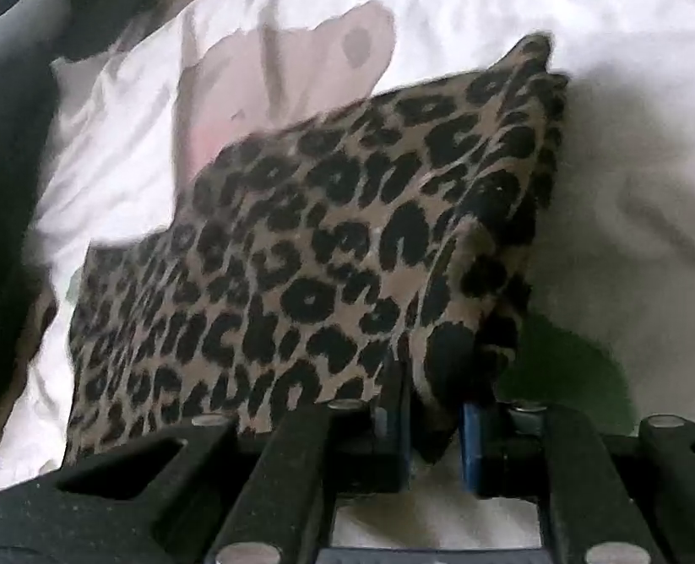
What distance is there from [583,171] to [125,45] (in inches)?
22.92

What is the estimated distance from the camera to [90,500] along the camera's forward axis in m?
0.069

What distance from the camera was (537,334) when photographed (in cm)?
22.4

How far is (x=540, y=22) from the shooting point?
0.282 m

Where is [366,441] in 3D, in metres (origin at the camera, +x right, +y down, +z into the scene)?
(0.003, 0.025, 0.096)

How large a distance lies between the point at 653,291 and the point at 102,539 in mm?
193

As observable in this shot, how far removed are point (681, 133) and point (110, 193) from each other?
0.441 meters

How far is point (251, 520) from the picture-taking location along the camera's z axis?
0.221 ft

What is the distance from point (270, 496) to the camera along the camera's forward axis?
2.82 inches

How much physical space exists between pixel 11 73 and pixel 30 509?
67.4 cm

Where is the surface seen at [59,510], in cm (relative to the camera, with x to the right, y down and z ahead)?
(-3.5, 2.7, 6.6)

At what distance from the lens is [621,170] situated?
8.86 inches

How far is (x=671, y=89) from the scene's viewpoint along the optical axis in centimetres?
22.3

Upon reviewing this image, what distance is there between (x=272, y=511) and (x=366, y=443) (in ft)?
0.097

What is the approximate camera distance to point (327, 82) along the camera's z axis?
0.367 m

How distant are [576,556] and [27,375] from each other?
550 mm

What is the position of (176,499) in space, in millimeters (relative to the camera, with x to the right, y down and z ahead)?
(-21, 27, 72)

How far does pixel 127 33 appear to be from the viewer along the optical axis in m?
0.649
